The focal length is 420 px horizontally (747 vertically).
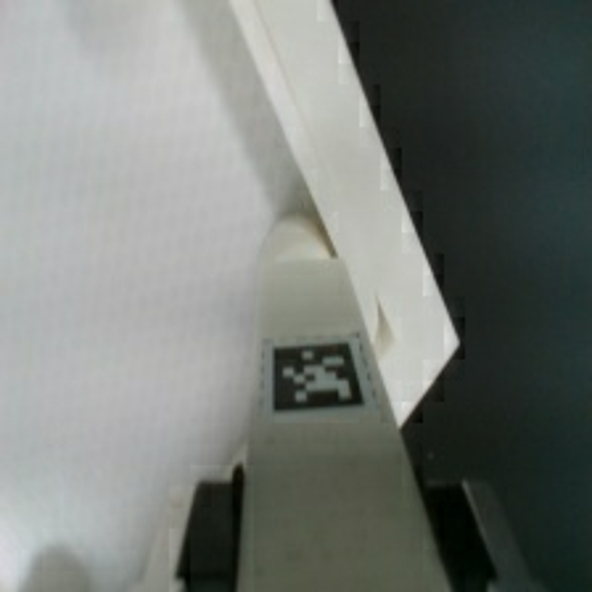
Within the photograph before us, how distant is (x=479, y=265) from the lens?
197mm

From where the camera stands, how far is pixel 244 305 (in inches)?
7.25

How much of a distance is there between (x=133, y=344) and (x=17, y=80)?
0.232ft

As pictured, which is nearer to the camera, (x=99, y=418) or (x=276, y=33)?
(x=276, y=33)

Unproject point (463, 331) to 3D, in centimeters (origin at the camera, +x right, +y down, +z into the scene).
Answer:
(7.9, 1.1, 20.2)

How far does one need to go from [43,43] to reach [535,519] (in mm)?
264

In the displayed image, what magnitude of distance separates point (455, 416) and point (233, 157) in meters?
0.13

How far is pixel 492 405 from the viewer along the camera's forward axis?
0.21 metres

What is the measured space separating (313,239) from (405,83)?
5.5 cm

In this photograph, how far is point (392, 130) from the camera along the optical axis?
0.18m

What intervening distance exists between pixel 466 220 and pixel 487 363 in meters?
0.04

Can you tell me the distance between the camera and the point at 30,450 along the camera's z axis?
0.18 m

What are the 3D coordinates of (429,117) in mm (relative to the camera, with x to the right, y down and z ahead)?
(56, -42, 181)

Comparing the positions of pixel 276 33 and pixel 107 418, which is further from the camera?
pixel 107 418

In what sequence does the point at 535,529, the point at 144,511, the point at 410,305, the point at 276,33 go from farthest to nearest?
the point at 535,529, the point at 144,511, the point at 410,305, the point at 276,33

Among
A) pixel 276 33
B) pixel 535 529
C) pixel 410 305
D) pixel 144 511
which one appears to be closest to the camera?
pixel 276 33

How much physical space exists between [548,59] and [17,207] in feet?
0.73

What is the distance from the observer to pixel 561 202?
0.648ft

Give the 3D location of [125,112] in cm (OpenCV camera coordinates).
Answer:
(-6.8, -3.9, 16.3)

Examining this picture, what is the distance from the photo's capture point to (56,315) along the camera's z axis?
17.3 centimetres

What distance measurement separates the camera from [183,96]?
0.17 m

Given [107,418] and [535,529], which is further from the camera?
[535,529]

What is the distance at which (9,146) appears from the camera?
0.16 metres
